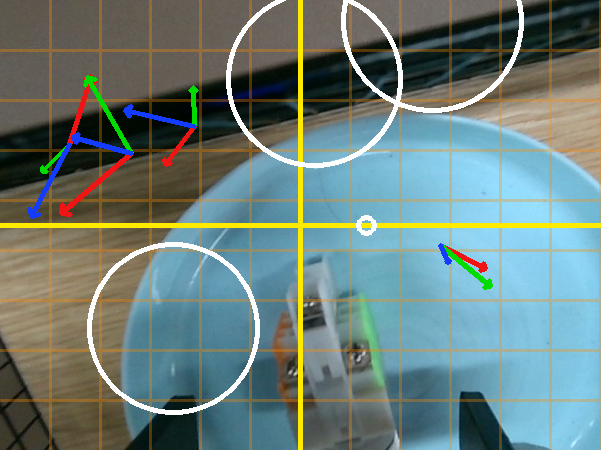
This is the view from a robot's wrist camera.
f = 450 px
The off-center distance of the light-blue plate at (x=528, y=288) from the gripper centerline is 2.9 inches right.
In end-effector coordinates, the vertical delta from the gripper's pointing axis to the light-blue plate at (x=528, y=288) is 1.7 inches up.
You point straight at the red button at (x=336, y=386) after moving 0.1 inches right and 0.8 inches up.
